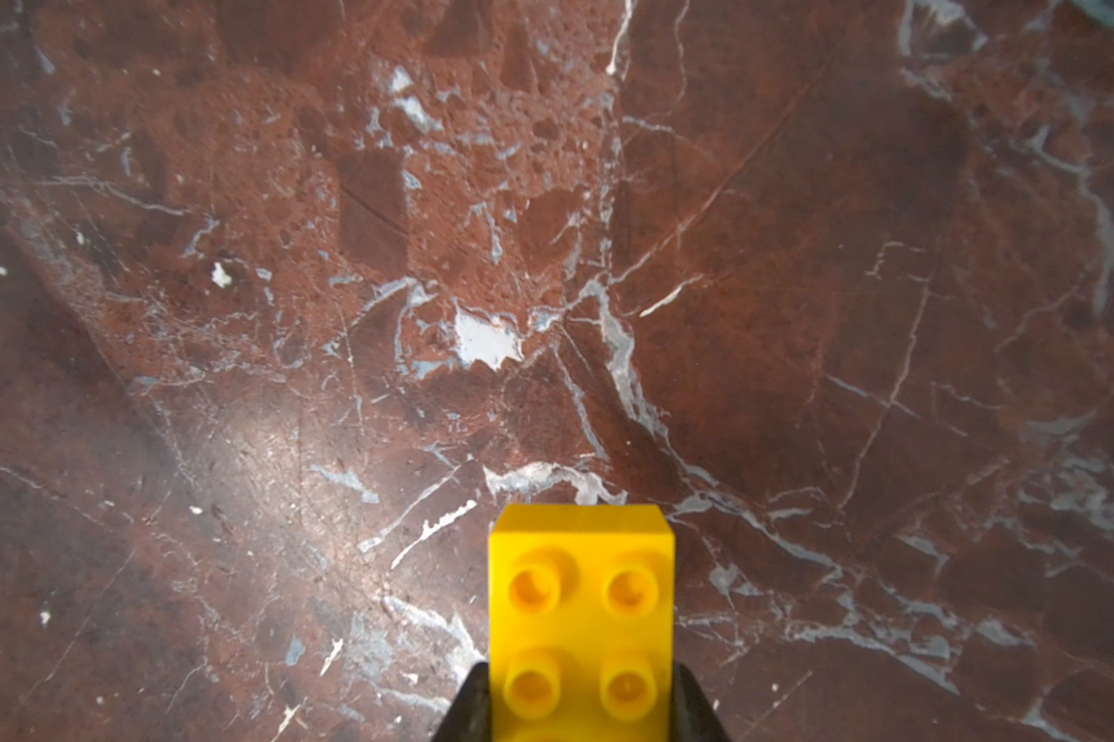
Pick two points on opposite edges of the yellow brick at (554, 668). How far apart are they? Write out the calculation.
Real size ≈ 3.1 cm
Edges: (489, 668), (670, 668)
Size in pixels = 670 − 489 = 181 px
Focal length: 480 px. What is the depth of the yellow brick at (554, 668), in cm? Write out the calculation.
Depth = focal length × real size / size in pixels = 480 × 3.1 / 181 = 8.2 cm
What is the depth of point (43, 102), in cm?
13.5
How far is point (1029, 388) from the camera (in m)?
0.138
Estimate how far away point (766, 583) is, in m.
0.144
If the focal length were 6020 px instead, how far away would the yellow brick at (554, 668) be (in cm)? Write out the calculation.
Depth = focal length × real size / size in pixels = 6020 × 3.1 / 181 = 103.1 cm
